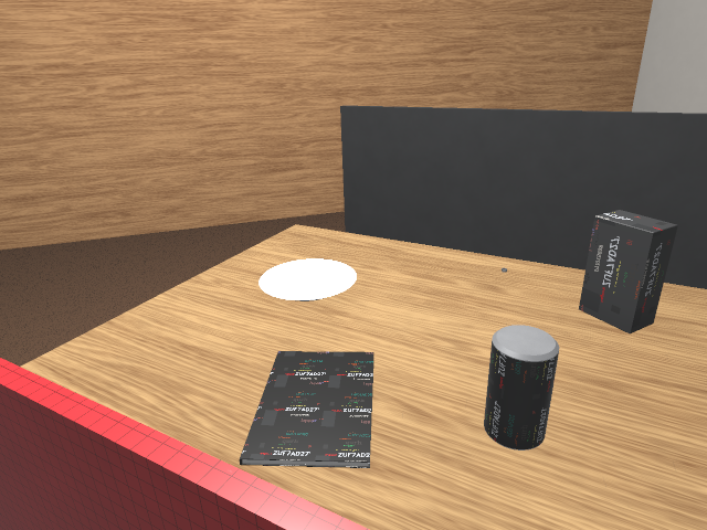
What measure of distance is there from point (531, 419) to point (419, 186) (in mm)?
915

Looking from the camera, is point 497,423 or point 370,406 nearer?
point 497,423

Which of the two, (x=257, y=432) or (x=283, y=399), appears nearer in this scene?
(x=257, y=432)

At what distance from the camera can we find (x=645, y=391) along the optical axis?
60.6 cm

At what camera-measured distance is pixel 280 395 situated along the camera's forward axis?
0.60 m

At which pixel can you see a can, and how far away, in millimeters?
(519, 387), 487 millimeters

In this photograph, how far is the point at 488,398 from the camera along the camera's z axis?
527 millimetres

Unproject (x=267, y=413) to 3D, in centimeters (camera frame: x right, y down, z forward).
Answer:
(-10.2, 17.7, 57.6)

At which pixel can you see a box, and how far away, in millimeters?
(626,268), 707 millimeters

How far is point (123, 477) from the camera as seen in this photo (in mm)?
328

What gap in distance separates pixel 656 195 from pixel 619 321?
48.8cm

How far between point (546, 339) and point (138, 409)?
1.606 ft

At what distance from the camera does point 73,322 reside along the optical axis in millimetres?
2060

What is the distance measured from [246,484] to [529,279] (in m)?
0.75

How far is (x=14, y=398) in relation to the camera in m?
0.37

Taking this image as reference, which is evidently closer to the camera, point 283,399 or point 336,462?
point 336,462

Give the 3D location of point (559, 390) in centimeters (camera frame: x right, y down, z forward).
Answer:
(26.1, 15.9, 61.3)

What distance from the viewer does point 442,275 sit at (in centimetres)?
93.6

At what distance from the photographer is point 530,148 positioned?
45.66 inches

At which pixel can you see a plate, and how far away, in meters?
(307, 279), 0.927 meters

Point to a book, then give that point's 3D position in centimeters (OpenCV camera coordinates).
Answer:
(314, 412), at (-4.7, 17.5, 57.5)
